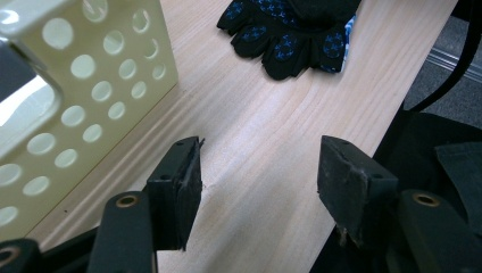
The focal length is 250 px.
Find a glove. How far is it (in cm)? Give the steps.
Pixel: (300, 43)
Edges: (235, 36), (347, 44)
Size in pixels = sqrt((347 - 235)^2 + (44 - 36)^2) = 112 px
Actual size ≈ 7.3 cm
Depth = focal length * actual size / size in pixels = 250 * 7.3 / 112 = 16.3 cm
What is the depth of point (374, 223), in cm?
7.0
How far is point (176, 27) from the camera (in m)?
0.18
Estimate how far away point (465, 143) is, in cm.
21.3
